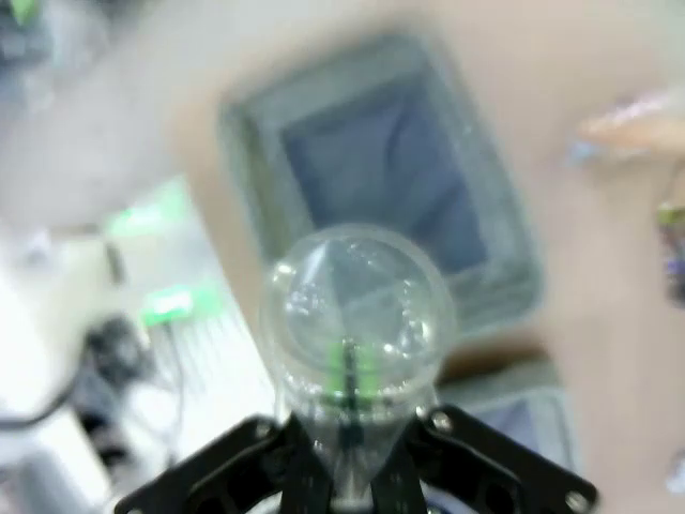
Estimate, in the real 3D scene, the distance from point (x=489, y=341) to point (x=611, y=232).
About 17.3cm.
Estimate, in the real 3D scene, the distance from point (x=146, y=379) to point (x=109, y=362).
About 9.0cm.
Estimate, in the real 3D scene, the distance from point (x=524, y=485) to point (x=404, y=109).
About 36.1cm.
Is point (x=109, y=362) at less than 100cm from the camera? (Y/N)
Y.
